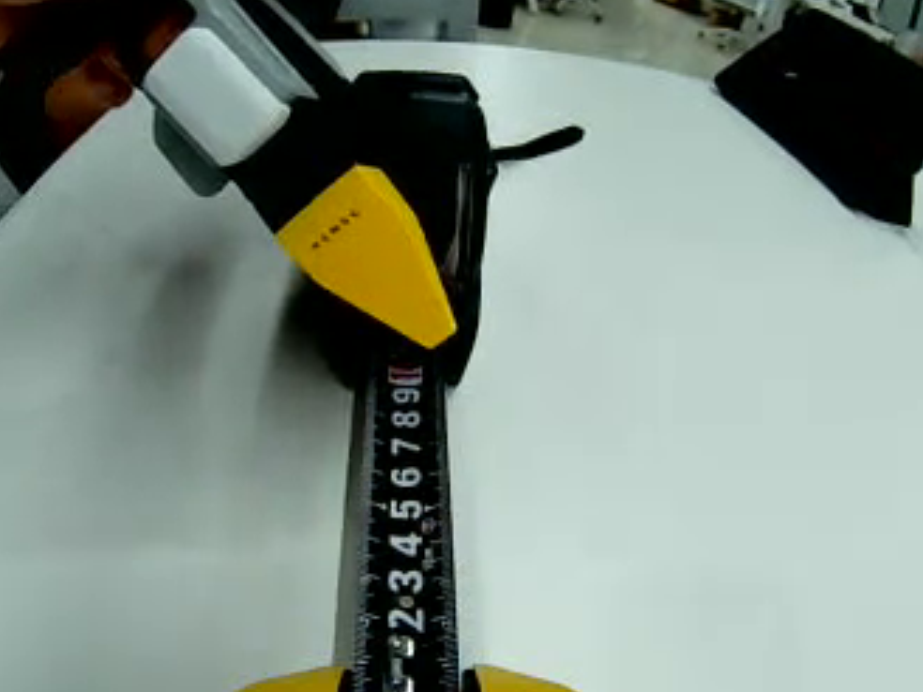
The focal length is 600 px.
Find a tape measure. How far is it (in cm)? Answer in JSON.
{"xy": [406, 603], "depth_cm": 12.2}
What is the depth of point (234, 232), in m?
0.258
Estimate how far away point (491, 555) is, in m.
0.157
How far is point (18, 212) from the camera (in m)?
0.277
